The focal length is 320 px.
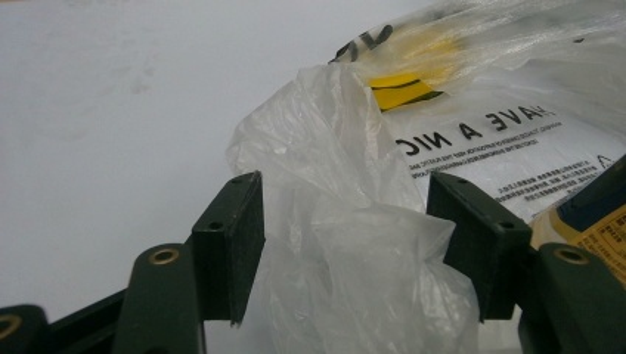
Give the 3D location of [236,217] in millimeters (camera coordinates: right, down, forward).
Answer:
(-18, 10, 76)

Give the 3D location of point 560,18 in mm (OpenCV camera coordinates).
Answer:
(150, -97, 193)

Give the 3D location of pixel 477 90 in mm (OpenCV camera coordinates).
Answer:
(131, -69, 254)

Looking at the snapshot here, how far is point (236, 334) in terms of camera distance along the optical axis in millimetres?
116

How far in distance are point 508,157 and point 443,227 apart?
151 millimetres

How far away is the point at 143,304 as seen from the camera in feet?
0.174

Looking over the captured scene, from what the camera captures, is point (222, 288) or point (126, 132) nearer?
point (222, 288)

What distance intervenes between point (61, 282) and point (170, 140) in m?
0.093

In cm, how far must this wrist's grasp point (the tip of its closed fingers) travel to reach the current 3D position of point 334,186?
4.8

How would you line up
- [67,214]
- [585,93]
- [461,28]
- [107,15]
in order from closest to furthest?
[67,214], [461,28], [585,93], [107,15]

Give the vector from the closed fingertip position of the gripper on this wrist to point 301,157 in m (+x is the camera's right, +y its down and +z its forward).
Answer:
(-0.016, -0.018, 0.056)

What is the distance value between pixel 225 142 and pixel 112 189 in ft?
0.218

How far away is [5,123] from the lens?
19.8 cm

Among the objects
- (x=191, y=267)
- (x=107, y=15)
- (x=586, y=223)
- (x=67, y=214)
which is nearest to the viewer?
(x=191, y=267)

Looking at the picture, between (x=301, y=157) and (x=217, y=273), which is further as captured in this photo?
(x=301, y=157)

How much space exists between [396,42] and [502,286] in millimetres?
160

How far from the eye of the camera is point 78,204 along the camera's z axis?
0.164 metres

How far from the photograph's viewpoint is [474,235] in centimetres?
8.0

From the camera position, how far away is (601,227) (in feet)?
0.402

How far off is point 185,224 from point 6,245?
0.079m

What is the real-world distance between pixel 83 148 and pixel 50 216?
0.048m

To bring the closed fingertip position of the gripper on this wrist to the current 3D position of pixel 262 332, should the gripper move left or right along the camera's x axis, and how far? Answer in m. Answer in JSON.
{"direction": "left", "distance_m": 0.028}

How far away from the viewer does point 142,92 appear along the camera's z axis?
22.7 cm

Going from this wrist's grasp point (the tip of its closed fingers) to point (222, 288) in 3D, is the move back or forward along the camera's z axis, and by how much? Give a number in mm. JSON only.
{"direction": "back", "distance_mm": 41}

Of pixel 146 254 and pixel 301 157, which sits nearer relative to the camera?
pixel 146 254

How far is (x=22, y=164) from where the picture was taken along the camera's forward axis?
178 mm

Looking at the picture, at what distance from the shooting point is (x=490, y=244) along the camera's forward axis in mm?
73
